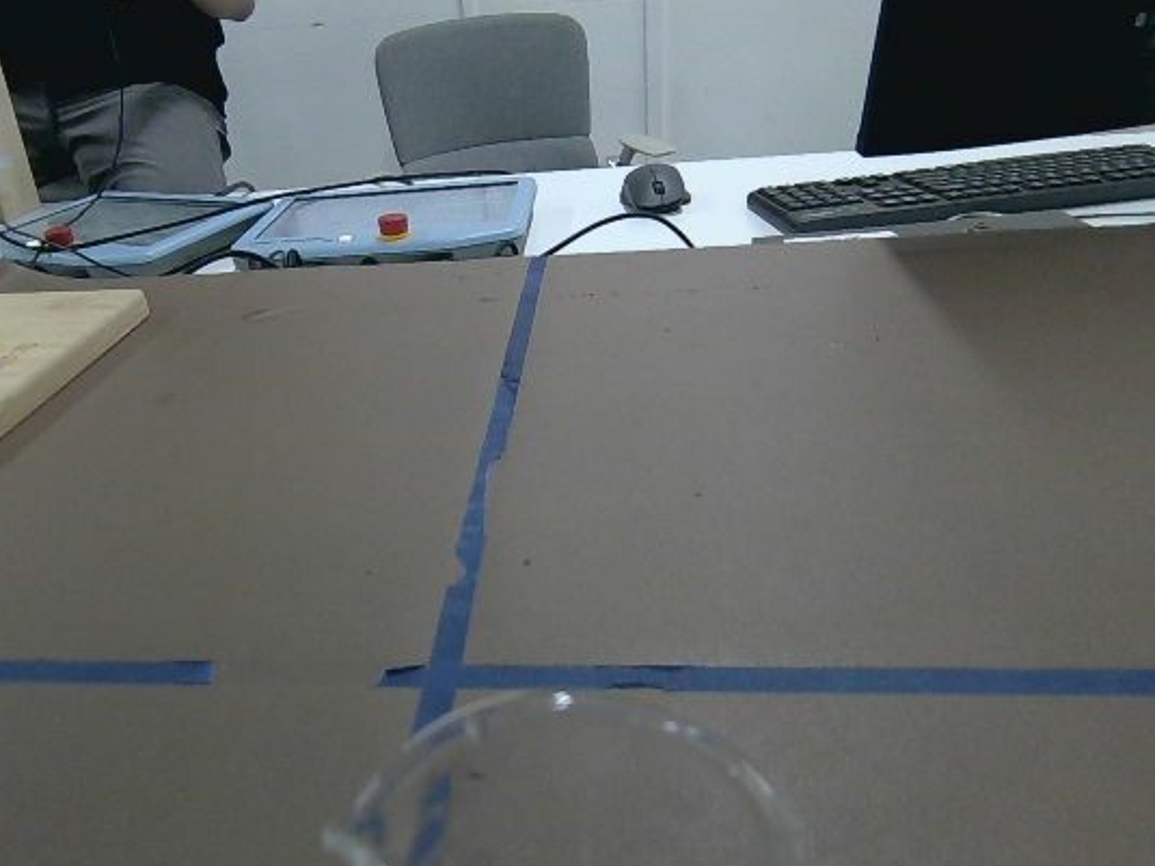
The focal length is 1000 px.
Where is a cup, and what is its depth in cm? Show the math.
Pixel: (545, 828)
Endpoints: (331, 827), (797, 827)
Apparent span = 797 - 331 = 466 px
Real span ~ 11.2 cm
Depth = focal length * real span / apparent span = 1000 * 11.2 / 466 = 24.0 cm
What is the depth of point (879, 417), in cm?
41.0
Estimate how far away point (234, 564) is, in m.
0.357
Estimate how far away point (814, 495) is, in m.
0.363
